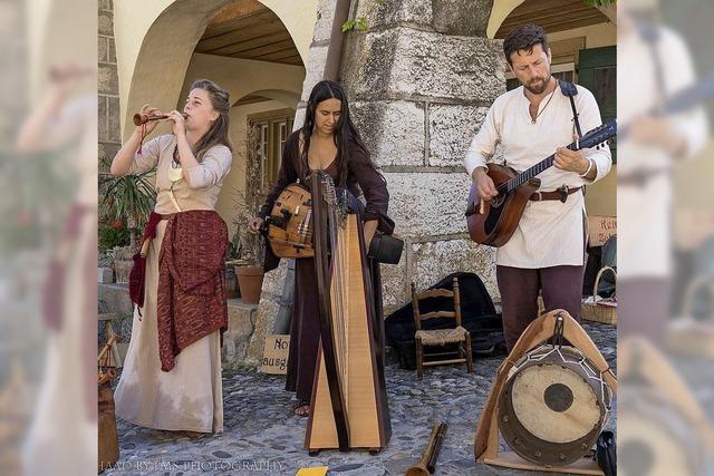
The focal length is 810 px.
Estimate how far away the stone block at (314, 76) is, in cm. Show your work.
Edge pixels: (314, 44), (305, 105)
Physical span ~ 39.5 cm
Apparent span = sqrt((314 - 305)**2 + (105 - 44)**2) = 62 px
Depth = focal length * physical span / apparent span = 810 * 39.5 / 62 = 516.0 cm
